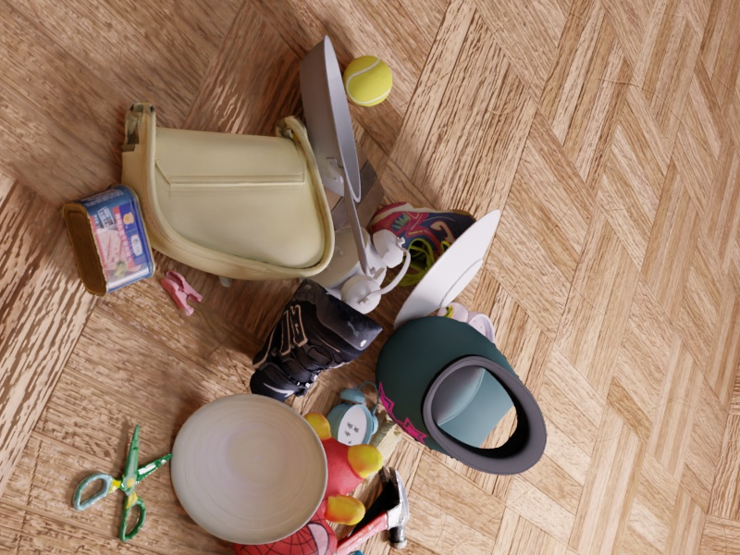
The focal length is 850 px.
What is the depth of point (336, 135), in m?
0.94
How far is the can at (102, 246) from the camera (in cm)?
83.2
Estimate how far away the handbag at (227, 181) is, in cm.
91.1
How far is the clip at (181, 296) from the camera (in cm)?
93.3
